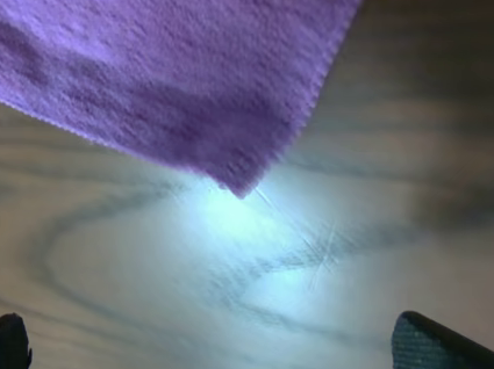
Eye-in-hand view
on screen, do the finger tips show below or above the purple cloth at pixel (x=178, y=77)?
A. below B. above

A

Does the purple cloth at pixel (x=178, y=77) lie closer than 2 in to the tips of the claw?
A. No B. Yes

A

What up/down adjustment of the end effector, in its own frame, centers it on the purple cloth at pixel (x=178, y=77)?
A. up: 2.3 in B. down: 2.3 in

A

